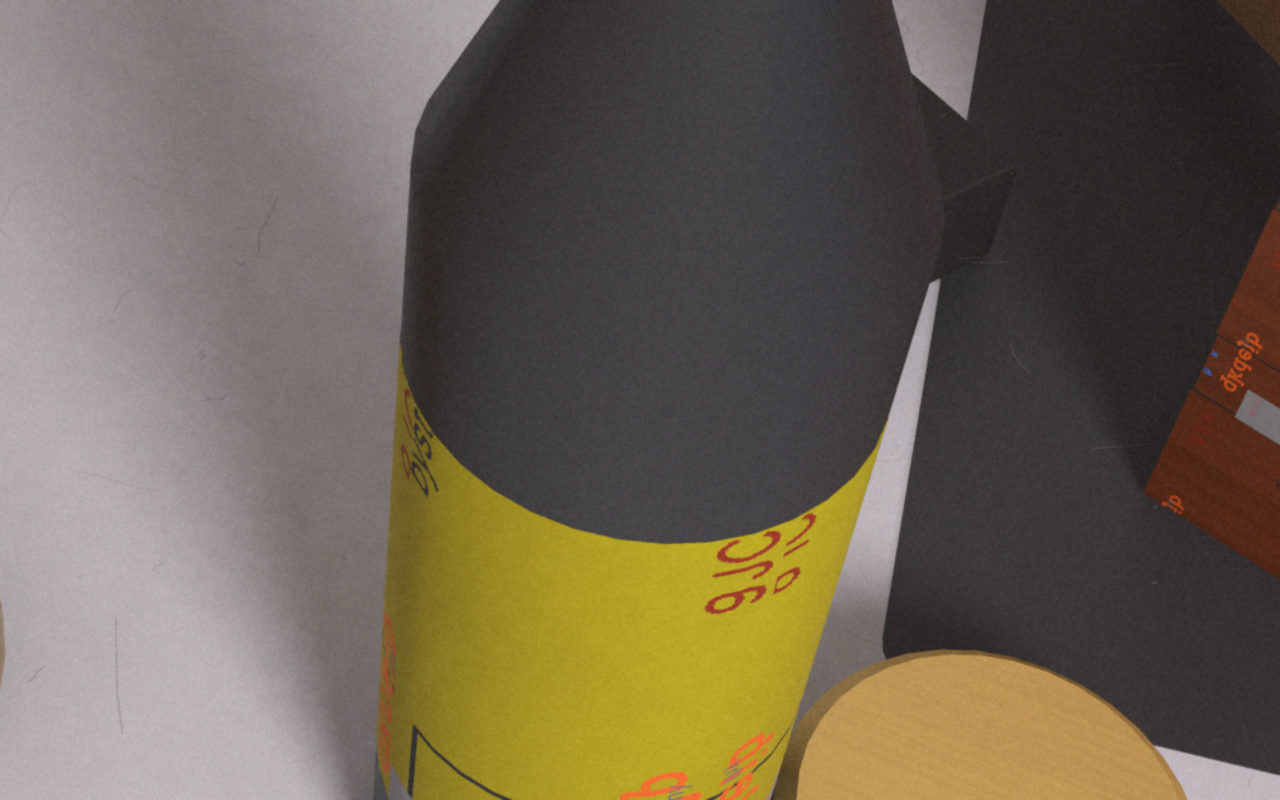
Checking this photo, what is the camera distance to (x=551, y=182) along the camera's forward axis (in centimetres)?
28.6

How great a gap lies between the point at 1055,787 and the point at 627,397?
7.09 inches

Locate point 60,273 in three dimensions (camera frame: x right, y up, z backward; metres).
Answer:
(-0.140, 0.031, -0.542)

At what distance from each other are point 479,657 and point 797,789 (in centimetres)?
10.2

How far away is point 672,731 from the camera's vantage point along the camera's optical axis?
0.357m

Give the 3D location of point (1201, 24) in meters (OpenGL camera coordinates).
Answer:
(0.166, 0.111, -0.662)

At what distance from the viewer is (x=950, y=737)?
44.2 centimetres

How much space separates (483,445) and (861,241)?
0.062 m

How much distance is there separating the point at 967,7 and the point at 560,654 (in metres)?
0.366

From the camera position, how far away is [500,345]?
0.984 ft

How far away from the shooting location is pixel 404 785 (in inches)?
15.72

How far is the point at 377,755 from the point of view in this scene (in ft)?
1.379

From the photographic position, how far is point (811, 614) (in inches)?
14.02

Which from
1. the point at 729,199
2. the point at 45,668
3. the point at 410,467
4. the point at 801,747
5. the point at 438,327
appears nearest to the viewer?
the point at 729,199

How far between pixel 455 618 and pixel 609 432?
0.061m

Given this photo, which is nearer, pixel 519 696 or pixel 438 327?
pixel 438 327

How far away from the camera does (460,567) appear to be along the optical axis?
13.38 inches

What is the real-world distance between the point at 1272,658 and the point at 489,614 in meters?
0.237

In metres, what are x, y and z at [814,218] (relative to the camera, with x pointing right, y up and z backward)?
(0.022, 0.023, -0.287)

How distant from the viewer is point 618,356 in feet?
0.955

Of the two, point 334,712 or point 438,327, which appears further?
point 334,712

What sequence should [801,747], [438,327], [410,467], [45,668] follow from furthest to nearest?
[45,668] → [801,747] → [410,467] → [438,327]
